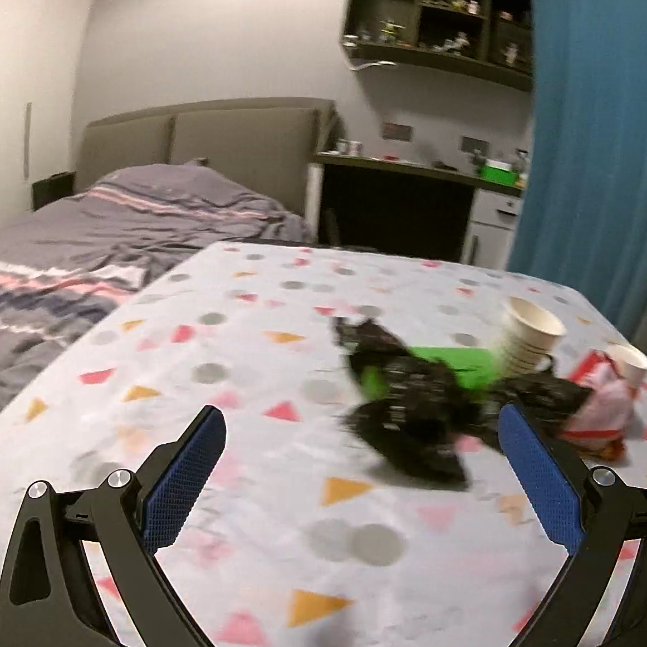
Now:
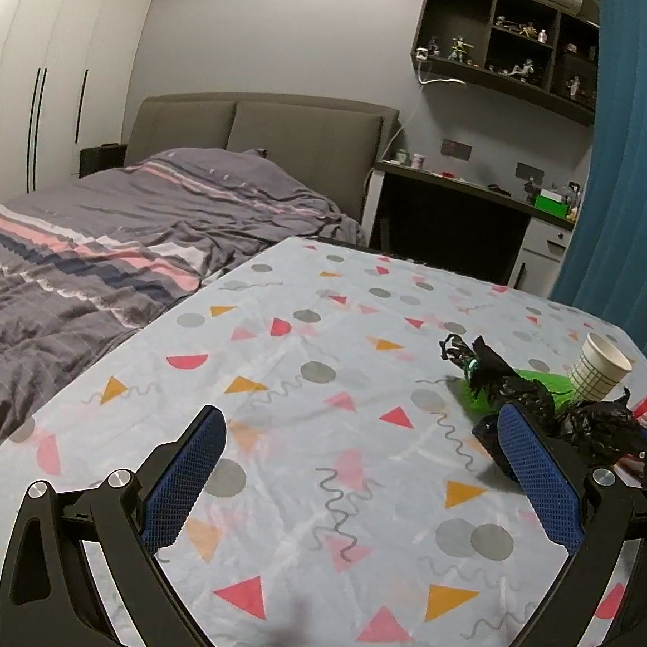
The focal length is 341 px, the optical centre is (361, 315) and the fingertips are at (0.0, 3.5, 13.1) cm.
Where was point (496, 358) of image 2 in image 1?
[386, 338]
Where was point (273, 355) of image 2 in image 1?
[170, 361]
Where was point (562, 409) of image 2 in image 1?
[478, 388]
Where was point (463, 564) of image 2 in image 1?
[337, 568]
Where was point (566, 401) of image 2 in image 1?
[480, 377]
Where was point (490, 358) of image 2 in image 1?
[375, 340]
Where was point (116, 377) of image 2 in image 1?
[39, 398]
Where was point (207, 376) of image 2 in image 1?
[110, 388]
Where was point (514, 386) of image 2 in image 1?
[404, 366]
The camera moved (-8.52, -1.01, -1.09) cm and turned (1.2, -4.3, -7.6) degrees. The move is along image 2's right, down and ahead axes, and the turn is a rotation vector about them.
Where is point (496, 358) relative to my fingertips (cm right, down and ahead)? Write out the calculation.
Same point in image 1: (386, 338)
Lens distortion: too large to triangulate
Depth: about 27.2 cm
Right of the camera: about 11.4 cm
Down from the camera: about 3.7 cm
From the fingertips = (right, down, depth) - fingertips = (11.4, 3.7, 27.2) - (0.0, 3.5, 13.1) = (11.4, 0.2, 14.1) cm
Between the fingers? no
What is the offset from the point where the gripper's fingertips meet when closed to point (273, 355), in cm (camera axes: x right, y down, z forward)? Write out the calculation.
Same point in image 1: (170, 361)
Lens distortion: too large to triangulate
Depth: about 31.8 cm
Right of the camera: about -8.5 cm
Down from the camera: about 3.9 cm
From the fingertips = (right, down, depth) - fingertips = (-8.5, 3.9, 31.8) - (0.0, 3.5, 13.1) = (-8.5, 0.4, 18.7) cm
Between the fingers? no
